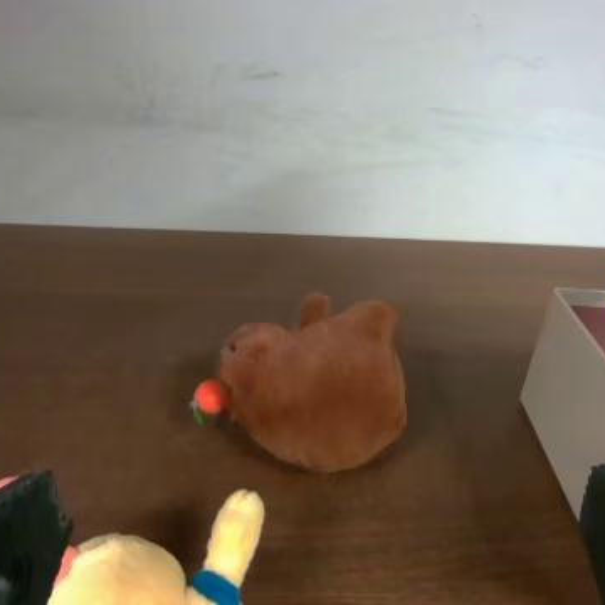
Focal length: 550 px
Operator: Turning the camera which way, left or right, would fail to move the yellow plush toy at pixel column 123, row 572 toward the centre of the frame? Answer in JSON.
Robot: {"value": "right"}
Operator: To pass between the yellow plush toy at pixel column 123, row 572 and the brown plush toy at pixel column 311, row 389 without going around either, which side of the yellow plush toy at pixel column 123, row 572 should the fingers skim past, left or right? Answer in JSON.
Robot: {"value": "right"}
